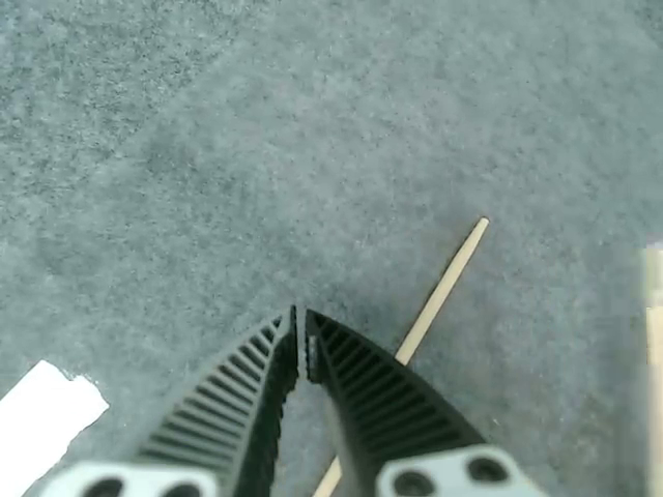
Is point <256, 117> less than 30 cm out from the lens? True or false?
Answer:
true
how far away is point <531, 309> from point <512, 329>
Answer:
about 1.4 cm
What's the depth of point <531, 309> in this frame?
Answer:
about 21.9 cm
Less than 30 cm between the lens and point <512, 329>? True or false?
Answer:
true
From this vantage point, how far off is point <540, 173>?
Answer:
about 23.1 cm
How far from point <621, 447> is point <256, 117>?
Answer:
about 22.6 cm
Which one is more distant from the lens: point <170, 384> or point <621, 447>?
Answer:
point <621, 447>
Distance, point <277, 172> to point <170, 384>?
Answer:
about 9.5 cm
